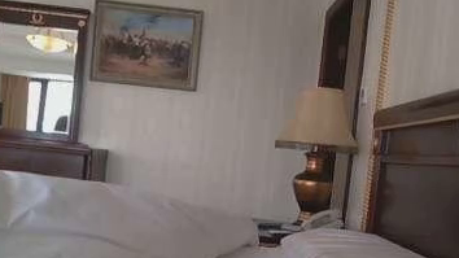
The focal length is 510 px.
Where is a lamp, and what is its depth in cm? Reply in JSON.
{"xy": [319, 126], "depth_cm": 246.9}
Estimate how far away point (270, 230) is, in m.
2.298
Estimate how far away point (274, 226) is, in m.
2.464
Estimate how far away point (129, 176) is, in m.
3.800
